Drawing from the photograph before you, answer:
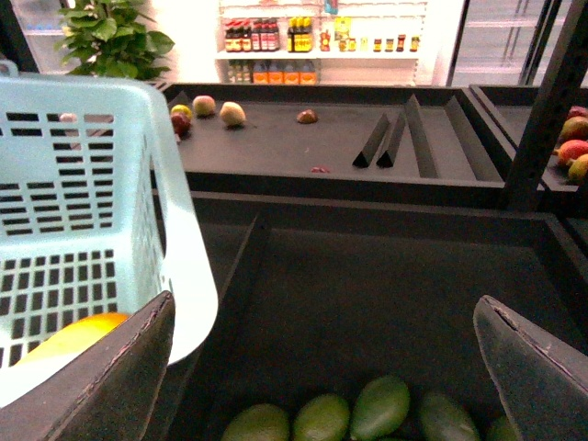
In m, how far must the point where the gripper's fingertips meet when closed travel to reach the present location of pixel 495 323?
0.04

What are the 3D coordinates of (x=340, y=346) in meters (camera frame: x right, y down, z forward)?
(0.070, 0.185, 0.553)

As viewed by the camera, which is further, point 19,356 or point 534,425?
point 19,356

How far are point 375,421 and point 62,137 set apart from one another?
0.42 m

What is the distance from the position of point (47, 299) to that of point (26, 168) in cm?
13.1

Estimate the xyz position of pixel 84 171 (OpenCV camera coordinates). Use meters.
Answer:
(-0.226, -0.058, 0.391)

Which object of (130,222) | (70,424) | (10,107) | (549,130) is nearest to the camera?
(70,424)

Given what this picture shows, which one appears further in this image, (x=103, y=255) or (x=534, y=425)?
(x=103, y=255)

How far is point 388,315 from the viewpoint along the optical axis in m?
0.61

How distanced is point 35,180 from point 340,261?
515 millimetres

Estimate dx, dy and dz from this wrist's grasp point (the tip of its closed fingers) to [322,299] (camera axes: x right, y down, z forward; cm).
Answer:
(4.0, 10.8, 53.5)

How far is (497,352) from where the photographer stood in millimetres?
90

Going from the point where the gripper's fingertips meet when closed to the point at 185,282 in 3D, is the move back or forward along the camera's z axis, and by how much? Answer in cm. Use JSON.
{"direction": "forward", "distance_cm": 10.2}

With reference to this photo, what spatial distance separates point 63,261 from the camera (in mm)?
396

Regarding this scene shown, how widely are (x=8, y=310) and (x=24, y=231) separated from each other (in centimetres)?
8.6

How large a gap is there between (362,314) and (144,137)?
1.430 feet

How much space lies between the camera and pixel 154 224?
30.5 cm

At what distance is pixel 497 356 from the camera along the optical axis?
90 mm

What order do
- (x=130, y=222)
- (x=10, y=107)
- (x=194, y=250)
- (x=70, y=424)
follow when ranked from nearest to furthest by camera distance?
(x=70, y=424)
(x=194, y=250)
(x=10, y=107)
(x=130, y=222)

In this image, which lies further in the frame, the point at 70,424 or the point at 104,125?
the point at 104,125

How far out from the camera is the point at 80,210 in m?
0.38

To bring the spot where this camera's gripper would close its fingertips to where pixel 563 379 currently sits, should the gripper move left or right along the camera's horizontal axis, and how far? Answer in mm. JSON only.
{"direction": "right", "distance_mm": 45}

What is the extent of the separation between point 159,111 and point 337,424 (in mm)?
357

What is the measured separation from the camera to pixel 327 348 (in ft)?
1.81

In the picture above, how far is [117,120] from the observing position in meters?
0.34

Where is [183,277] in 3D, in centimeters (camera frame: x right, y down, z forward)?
(-6.2, 2.9, 20.5)

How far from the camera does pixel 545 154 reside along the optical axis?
0.69 meters
